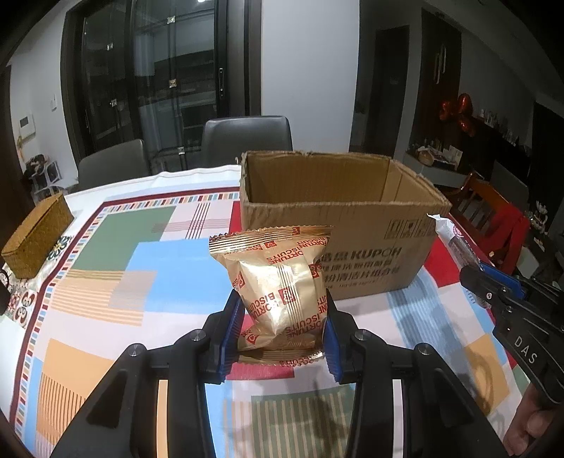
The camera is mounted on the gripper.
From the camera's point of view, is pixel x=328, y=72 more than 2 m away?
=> nope
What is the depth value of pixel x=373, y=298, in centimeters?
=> 27.5 cm
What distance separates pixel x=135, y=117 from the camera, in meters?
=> 1.111 m
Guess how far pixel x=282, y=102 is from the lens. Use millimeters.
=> 1113 mm
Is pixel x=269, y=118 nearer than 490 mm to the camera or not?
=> nope
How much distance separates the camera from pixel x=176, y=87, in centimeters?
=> 104.5 cm
